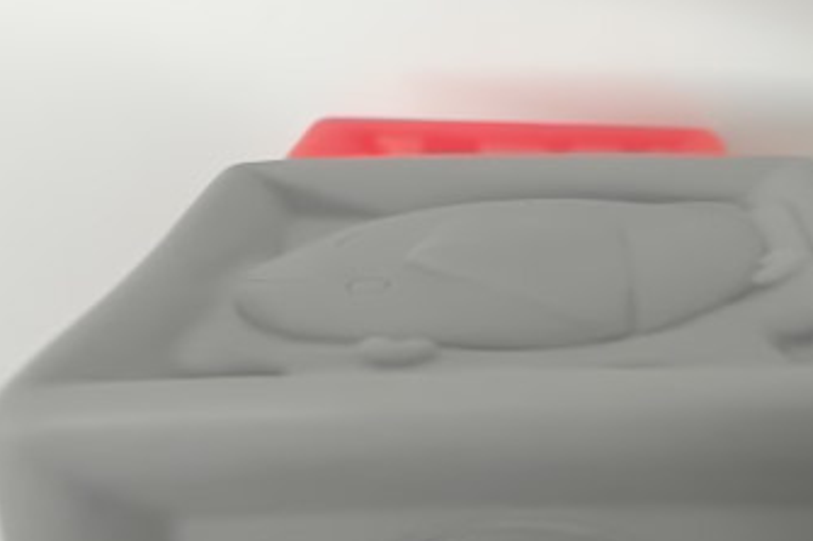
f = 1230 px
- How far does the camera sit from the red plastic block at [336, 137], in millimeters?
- I'd estimate 159 millimeters.
